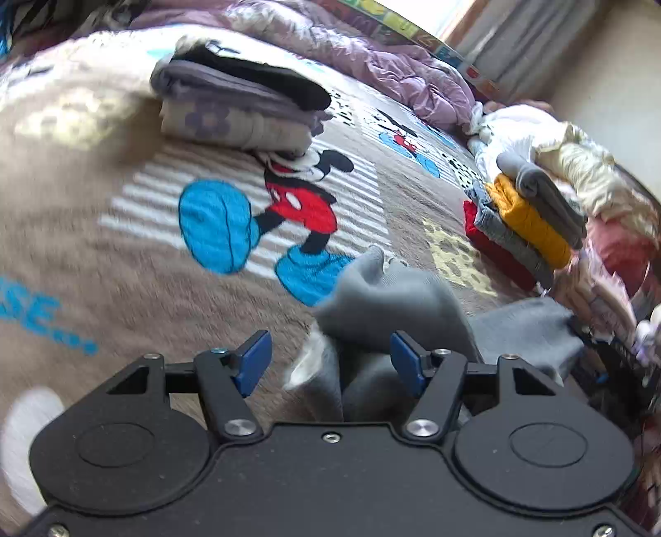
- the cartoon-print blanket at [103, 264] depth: 17.8 cm
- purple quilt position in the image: [372, 54]
